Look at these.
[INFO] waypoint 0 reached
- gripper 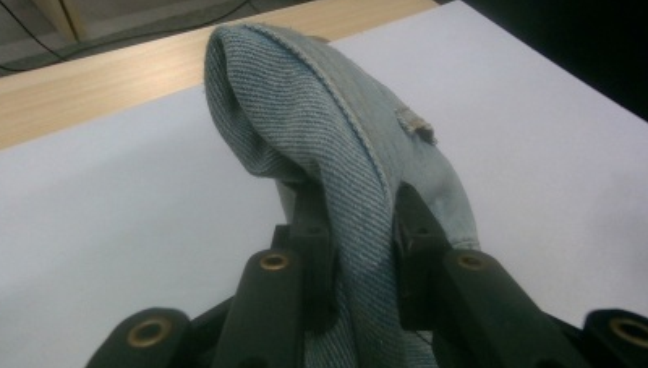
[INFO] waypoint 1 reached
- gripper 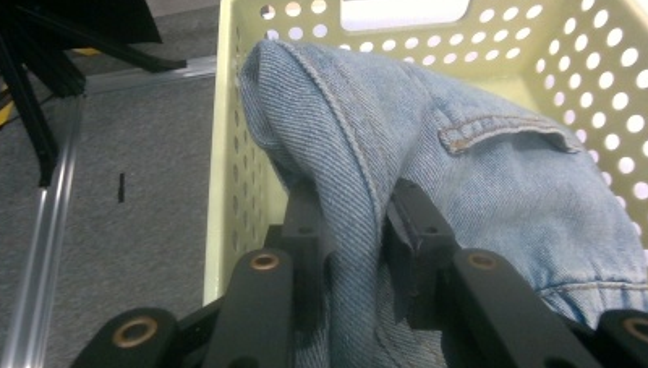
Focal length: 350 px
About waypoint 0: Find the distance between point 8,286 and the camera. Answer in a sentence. The depth is 18.8 cm.
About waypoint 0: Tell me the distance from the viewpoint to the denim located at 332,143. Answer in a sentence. Its depth is about 9.2 cm.
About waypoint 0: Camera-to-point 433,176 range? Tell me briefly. Roughly 14.9 cm from the viewpoint.
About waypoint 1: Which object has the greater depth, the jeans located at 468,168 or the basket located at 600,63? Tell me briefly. The basket.
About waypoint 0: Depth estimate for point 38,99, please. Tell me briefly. Somewhere near 28.5 cm.
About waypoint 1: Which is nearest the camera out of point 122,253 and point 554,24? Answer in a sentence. The closer one is point 554,24.
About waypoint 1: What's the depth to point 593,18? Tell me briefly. Looks like 19.7 cm.
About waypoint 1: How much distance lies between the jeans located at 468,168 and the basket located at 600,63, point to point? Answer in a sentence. It comes to 11.2 cm.
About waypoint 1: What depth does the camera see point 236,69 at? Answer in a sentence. It's roughly 17.6 cm from the lens.
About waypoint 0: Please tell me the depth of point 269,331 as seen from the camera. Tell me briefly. Looks like 5.4 cm.
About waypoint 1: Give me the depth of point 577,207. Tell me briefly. About 14.5 cm.
